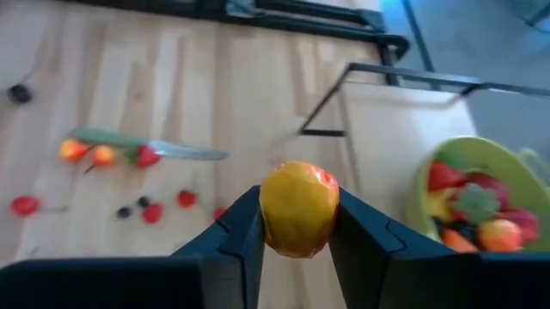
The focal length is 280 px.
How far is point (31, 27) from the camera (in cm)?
44.5
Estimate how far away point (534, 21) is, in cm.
245.9
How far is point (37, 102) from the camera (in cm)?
40.3
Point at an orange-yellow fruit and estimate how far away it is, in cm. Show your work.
Pixel: (298, 189)
Endpoints: (290, 257), (304, 162)
Size in the image = √((304 - 290)² + (257 - 162)²) = 96 px
Real size ≈ 3.2 cm
Depth = focal length · real size / size in the image = 280 · 3.2 / 96 = 9.3 cm
